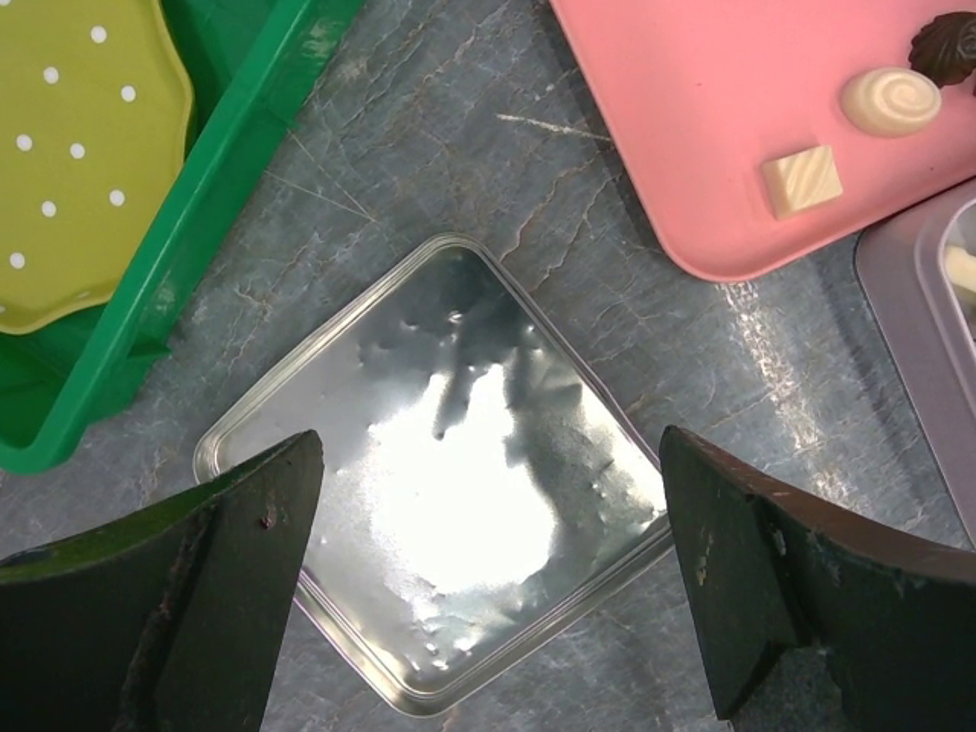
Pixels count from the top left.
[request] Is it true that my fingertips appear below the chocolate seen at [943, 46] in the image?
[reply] yes
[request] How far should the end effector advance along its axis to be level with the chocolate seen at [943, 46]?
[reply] 179 mm
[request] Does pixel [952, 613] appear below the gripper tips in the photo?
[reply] yes
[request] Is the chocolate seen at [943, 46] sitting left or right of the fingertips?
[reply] right
